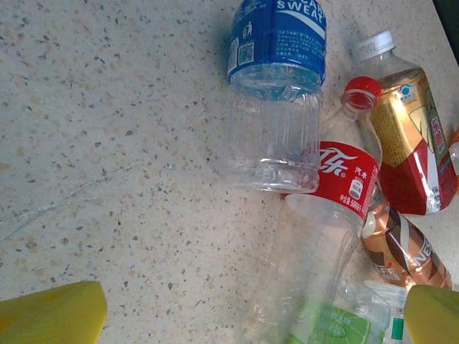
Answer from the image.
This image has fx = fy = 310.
[request] Sideways adjustment for the juice bottle? Measure in inches.
[reply] right 5.6 inches
[request] what is distance of the juice bottle to the camera
Measure in inches.
[reply] around 10.9 inches
